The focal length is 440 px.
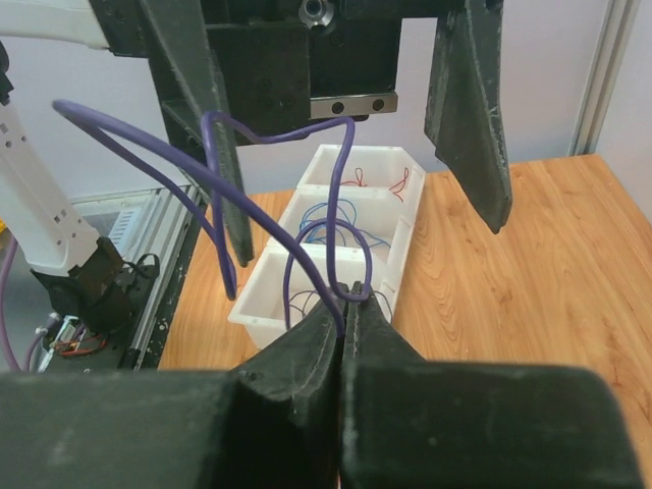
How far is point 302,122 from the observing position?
0.639 feet

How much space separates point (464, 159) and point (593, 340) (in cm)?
44.9

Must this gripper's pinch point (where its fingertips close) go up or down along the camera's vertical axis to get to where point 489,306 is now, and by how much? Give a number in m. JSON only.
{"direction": "down", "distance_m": 0.064}

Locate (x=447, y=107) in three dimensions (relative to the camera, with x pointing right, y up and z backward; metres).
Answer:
(0.050, 0.056, -0.174)

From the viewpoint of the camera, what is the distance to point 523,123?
743 mm

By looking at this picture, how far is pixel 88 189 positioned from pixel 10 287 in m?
0.227

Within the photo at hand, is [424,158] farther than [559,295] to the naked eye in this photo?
Yes

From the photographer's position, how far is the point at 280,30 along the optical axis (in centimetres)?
17.0

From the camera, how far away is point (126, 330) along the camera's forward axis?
0.629m

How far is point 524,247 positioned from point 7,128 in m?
0.621

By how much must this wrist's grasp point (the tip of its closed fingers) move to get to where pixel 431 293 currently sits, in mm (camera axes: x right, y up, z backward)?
(138, -50, -439)

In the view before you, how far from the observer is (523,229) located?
0.639 m

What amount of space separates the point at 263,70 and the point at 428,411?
171 millimetres

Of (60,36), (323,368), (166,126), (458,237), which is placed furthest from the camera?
(458,237)

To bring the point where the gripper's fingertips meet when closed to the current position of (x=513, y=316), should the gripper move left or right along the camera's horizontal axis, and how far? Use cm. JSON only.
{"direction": "right", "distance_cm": 23.4}

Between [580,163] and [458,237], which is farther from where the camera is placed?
[580,163]

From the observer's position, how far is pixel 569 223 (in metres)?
0.630

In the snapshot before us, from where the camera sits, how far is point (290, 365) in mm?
79

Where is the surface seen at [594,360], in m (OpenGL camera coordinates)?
(0.312, -0.135, -0.480)

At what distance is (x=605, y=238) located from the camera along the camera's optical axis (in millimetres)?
597

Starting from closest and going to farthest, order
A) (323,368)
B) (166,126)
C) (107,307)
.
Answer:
1. (323,368)
2. (166,126)
3. (107,307)

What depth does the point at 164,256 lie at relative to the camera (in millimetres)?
734

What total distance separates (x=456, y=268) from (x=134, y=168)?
61.3 centimetres

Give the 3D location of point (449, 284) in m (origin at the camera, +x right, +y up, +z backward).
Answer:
(0.173, -0.056, -0.594)

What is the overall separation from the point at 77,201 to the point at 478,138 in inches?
35.81

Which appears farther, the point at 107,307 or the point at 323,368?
the point at 107,307

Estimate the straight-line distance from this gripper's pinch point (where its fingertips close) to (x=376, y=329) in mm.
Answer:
52
